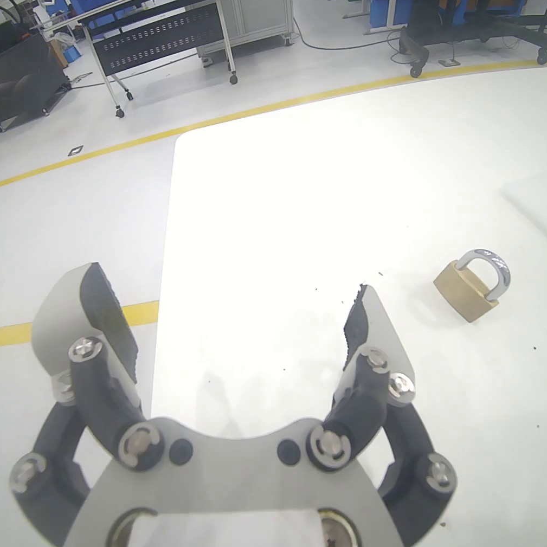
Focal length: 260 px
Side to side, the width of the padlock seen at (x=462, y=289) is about 4.2 cm.
